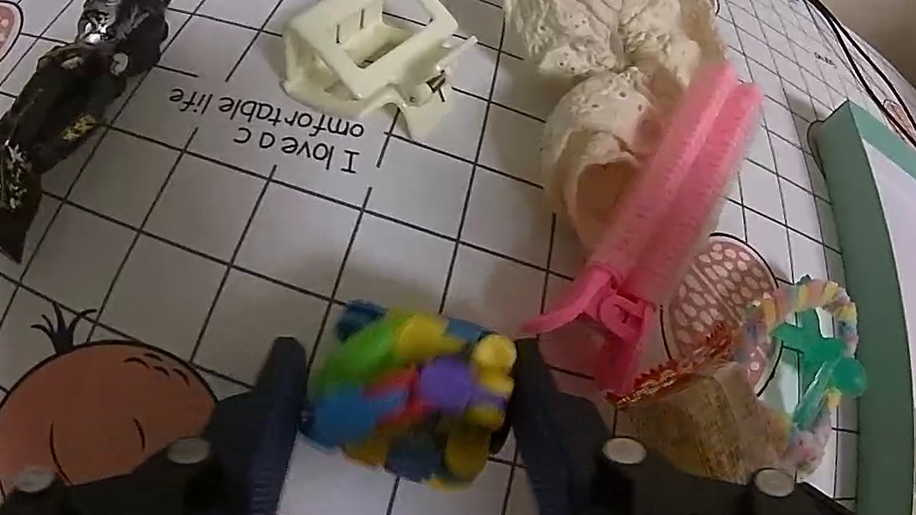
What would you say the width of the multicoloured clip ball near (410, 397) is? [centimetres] ~3.9 cm.
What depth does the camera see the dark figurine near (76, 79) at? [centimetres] ~12.4 cm.
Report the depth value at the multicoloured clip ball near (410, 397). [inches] ~3.8 in.
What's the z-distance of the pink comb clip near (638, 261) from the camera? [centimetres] ~12.7 cm.
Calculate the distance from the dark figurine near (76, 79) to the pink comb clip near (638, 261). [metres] ~0.161 m.
